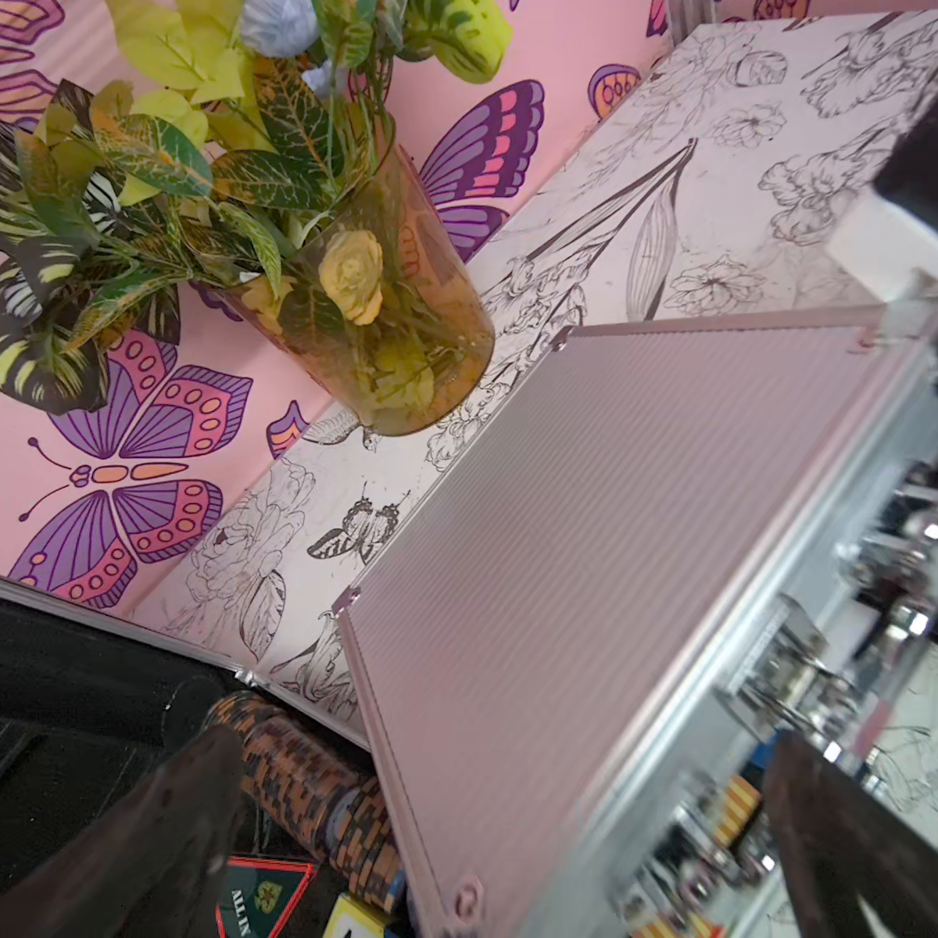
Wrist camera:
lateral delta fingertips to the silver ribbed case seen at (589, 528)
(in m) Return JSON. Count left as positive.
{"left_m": -0.030}
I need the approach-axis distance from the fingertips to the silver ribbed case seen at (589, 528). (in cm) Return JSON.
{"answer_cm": 9.7}
